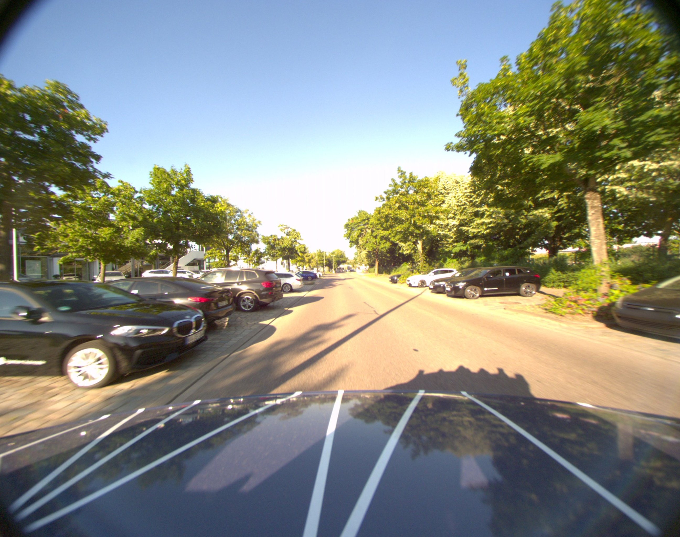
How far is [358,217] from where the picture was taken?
44.4 metres

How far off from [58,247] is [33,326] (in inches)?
649

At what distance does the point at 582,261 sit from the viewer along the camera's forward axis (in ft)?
45.4

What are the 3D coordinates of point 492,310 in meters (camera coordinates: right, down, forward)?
(5.86, 1.54, 9.28)

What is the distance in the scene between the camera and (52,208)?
24.5ft

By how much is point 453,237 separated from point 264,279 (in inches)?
920

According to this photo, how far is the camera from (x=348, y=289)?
62.5ft

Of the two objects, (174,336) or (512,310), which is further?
(512,310)

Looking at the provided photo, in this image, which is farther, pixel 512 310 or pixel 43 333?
pixel 512 310

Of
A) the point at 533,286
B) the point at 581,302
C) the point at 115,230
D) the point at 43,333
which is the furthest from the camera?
the point at 115,230

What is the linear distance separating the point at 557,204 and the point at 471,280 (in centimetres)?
1080

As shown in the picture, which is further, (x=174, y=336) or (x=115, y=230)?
(x=115, y=230)

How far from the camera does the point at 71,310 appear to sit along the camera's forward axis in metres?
4.60

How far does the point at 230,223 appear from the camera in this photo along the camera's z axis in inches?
898

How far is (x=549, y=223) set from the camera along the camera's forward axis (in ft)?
49.8

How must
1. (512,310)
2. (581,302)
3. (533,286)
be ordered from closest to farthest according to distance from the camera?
(581,302), (512,310), (533,286)

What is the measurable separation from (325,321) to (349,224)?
1682 inches

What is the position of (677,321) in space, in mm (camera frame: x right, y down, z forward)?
(6300, 939, 4477)

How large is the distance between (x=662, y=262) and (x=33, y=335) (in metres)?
18.5

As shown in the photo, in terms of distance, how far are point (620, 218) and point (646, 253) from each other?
13.2ft

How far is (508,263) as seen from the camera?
18.8 meters

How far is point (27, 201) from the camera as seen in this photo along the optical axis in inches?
263

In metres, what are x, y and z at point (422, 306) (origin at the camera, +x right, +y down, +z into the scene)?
(3.55, 1.55, 10.43)
